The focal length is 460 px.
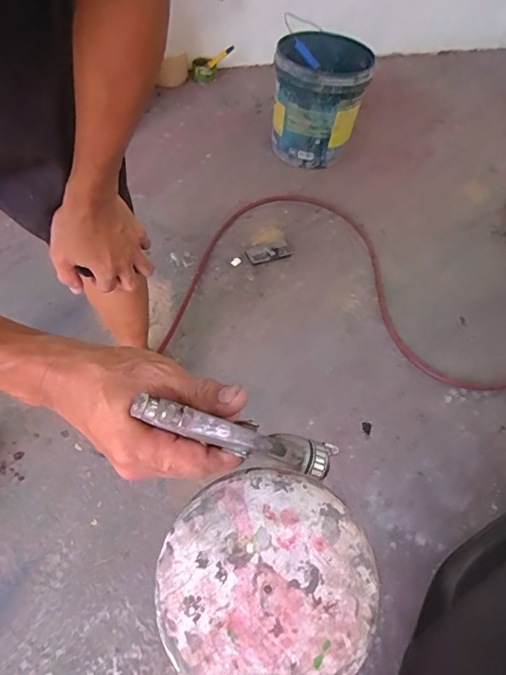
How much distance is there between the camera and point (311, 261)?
4.481ft

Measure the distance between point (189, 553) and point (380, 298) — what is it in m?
1.180

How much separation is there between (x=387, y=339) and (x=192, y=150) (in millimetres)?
1051

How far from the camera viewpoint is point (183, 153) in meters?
1.705

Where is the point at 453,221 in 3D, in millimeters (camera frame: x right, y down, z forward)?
(675, -392, 1550)

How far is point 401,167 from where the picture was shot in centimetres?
180.3

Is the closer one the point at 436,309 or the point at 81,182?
the point at 81,182

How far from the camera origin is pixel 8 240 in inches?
50.59

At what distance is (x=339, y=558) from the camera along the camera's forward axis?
0.525 feet

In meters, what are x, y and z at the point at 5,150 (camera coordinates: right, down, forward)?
(-0.268, -0.202, 0.494)

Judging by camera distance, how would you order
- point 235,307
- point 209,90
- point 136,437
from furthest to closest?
point 209,90 > point 235,307 > point 136,437

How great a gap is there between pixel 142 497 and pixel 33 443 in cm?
25.9

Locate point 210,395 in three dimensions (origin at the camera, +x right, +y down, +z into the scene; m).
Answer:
(-0.026, 0.036, 0.282)

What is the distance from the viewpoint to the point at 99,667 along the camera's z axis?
2.350ft

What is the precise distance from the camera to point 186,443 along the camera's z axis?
0.290 m

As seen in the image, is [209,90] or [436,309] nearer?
[436,309]

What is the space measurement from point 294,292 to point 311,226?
0.926ft

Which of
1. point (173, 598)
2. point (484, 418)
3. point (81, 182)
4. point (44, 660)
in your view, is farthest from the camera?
point (484, 418)

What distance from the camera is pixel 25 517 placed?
0.838 meters

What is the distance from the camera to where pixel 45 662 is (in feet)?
2.335

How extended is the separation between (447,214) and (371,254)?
40.6 centimetres

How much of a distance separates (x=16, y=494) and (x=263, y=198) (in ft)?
3.755

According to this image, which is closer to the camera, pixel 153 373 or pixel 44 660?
pixel 153 373
